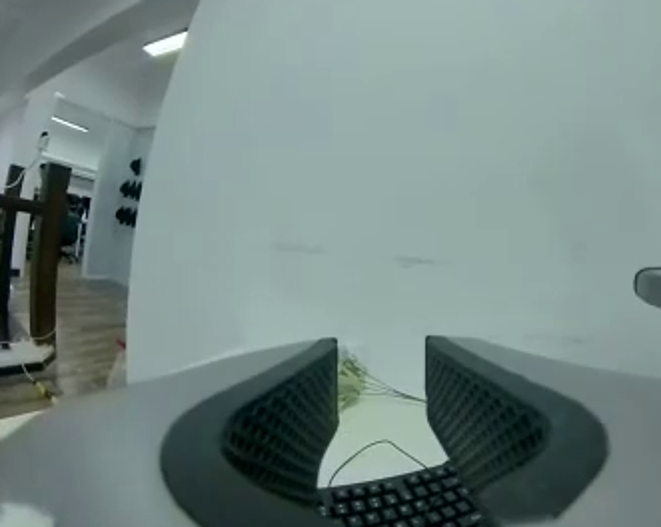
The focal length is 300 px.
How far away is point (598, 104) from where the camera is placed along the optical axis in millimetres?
460

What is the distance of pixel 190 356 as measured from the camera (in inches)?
37.85

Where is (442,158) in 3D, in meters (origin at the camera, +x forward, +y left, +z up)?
(0.628, -0.255, 0.237)

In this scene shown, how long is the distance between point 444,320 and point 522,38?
2.404 ft

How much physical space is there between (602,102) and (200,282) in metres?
1.205

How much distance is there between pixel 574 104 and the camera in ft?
1.596

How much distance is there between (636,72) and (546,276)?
57.8 centimetres

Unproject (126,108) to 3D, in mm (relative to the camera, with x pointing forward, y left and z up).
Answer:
(3566, 2950, 1979)

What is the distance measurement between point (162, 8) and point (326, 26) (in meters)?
1.146

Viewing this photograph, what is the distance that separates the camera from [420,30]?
0.624m

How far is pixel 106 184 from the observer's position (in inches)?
151.52

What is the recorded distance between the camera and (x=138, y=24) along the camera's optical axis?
4.245ft

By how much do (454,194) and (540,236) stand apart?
0.701 feet

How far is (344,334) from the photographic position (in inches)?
29.19

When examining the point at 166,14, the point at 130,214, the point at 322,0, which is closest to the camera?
the point at 322,0

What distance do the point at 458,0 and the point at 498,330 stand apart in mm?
873

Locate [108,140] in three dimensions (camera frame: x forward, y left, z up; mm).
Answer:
(3670, 3213, 1546)

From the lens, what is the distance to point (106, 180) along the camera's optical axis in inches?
150.98

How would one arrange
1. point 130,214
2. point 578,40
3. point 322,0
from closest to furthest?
point 578,40, point 322,0, point 130,214

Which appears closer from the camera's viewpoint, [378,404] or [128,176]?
[378,404]

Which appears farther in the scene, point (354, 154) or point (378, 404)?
point (354, 154)

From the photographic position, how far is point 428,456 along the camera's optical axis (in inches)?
17.07

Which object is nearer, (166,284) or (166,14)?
(166,284)
